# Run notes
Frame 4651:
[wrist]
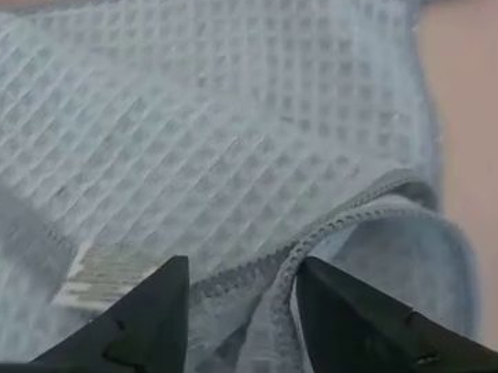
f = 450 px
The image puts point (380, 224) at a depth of 0.142m.
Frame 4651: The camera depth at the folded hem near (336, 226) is 0.131m.
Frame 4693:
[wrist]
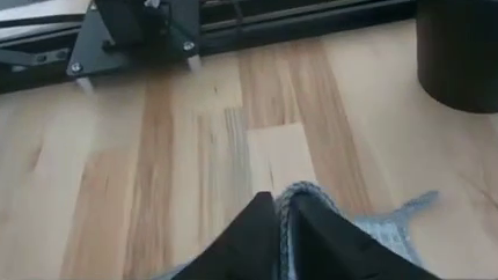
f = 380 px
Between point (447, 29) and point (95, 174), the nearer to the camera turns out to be point (447, 29).
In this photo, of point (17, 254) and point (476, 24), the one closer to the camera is point (476, 24).
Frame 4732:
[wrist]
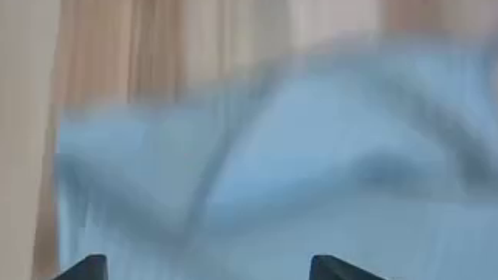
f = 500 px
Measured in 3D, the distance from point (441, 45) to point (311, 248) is 0.123m.
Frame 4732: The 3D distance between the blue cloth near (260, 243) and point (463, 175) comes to 0.094m.
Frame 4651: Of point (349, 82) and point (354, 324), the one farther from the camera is point (349, 82).
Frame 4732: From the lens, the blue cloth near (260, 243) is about 0.228m away.
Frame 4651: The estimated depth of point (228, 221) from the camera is 0.133m.
